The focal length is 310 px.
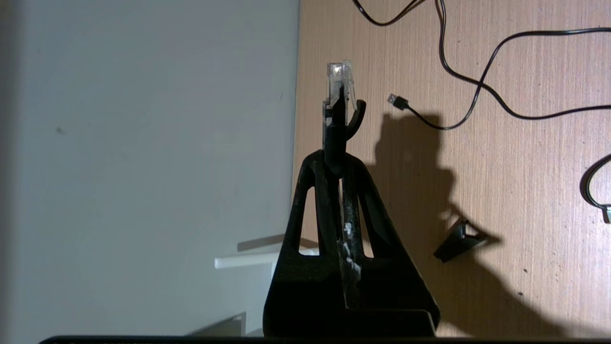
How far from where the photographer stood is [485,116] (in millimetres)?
381

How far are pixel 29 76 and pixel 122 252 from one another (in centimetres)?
19.8

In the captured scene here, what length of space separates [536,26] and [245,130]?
396 mm

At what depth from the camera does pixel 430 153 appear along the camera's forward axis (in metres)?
0.423

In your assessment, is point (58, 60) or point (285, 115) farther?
point (285, 115)

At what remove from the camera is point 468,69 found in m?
0.396

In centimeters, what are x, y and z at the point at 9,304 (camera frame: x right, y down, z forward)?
(-27.1, 11.8, 28.1)

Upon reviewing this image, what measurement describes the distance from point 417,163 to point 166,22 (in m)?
0.378

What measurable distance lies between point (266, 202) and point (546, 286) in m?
0.389

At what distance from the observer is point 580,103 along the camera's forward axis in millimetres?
324

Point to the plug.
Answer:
(338,78)

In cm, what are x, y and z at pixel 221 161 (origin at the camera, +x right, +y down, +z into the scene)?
(-12.7, -2.0, 45.9)

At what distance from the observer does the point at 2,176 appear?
0.275m

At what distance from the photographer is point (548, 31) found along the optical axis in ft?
1.123

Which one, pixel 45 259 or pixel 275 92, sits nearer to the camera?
pixel 45 259

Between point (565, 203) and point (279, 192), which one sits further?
point (279, 192)

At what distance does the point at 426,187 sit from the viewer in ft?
1.398

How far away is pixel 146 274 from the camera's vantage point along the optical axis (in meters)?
0.375
